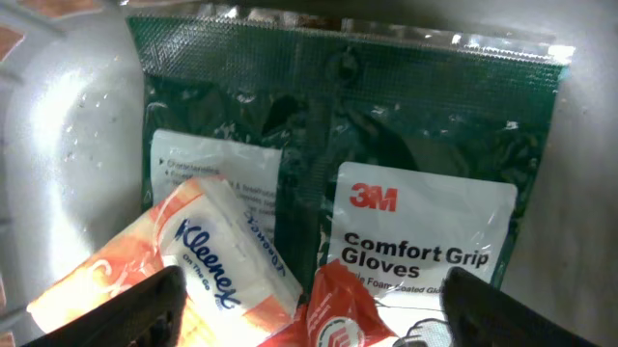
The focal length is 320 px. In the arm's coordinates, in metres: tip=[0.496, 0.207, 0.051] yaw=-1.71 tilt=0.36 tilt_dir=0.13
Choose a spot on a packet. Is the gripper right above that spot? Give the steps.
Packet: pixel (198, 234)
Spot straight below the gripper: (311, 274)
Offset right in the picture ≈ -0.033 m
Offset up in the picture ≈ 0.015 m
Picture right, in the arm's axes = (cos(yaw), sin(yaw)) = (cos(-1.71), sin(-1.71)) = (-0.139, -0.990)
Picture up, in the arm's axes = (-sin(yaw), cos(yaw)) = (0.990, -0.139)
Move = offset right × picture right + offset up × picture up = -0.033 × (-0.139, -0.990) + 0.015 × (0.990, -0.139) = (0.019, 0.031) m
New position = tip + move = (0.496, 0.207) + (0.019, 0.031) = (0.515, 0.238) m
Distance to move = √(0.019² + 0.031²) = 0.036 m
Lined up (within 0.02 m)? 0.036 ≥ 0.02, so no
